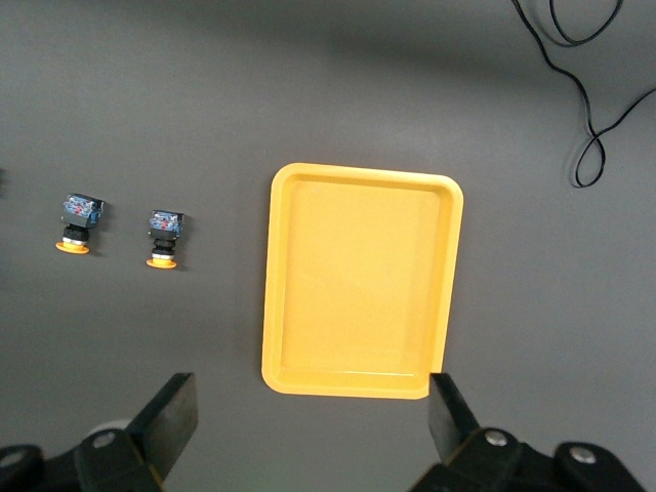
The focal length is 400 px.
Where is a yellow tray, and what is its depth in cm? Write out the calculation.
Location: (363, 240)
Edges: (352, 395), (369, 169)
Size in the image = sqrt((369 - 352)^2 + (395 - 169)^2) = 227 px
Actual size ≈ 33.3 cm
Depth = focal length * actual size / size in the image = 400 * 33.3 / 227 = 58.7 cm
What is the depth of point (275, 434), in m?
0.626
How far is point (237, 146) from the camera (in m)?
0.555
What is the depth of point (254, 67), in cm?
53.9
